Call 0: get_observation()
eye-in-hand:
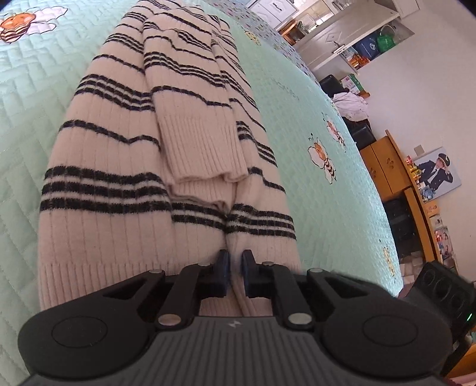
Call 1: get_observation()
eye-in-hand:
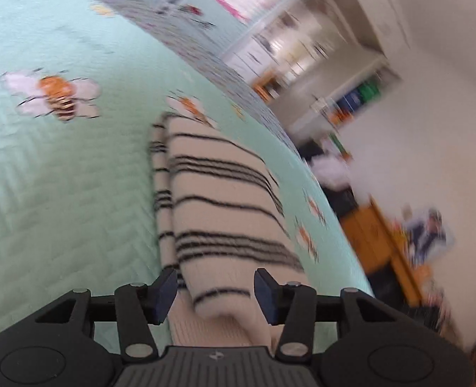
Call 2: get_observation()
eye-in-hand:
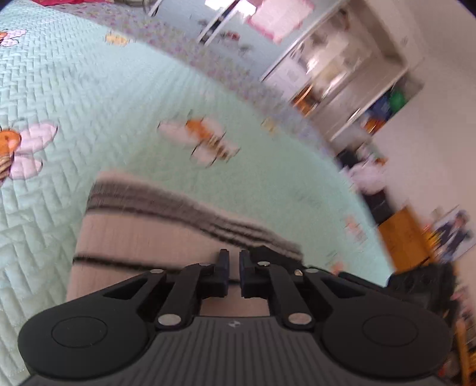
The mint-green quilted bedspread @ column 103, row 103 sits 0.266 metres from the camera.
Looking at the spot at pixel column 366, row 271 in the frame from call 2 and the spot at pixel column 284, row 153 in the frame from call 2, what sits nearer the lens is the spot at pixel column 366, row 271 in the frame from call 2.
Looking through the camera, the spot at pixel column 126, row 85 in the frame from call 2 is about 0.330 metres away.
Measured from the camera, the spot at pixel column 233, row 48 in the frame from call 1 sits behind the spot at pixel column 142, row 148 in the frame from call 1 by 1.914 metres.
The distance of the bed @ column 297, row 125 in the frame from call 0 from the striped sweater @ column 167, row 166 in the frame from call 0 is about 0.353 metres.
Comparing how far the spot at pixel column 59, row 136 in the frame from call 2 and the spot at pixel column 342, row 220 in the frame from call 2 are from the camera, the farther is the spot at pixel column 342, row 220 in the frame from call 2.
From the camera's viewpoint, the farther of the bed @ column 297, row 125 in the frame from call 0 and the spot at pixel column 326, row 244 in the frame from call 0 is the bed @ column 297, row 125 in the frame from call 0.
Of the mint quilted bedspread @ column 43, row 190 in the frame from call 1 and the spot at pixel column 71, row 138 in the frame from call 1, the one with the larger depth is the spot at pixel column 71, row 138 in the frame from call 1.
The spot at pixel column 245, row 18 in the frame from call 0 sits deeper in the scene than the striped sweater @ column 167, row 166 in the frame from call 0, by 0.646 metres.
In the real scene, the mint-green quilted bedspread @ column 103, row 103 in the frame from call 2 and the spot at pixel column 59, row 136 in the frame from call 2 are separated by 0.106 metres, point to point.
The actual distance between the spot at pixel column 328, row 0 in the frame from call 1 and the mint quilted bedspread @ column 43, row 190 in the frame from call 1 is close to 3.435 metres.
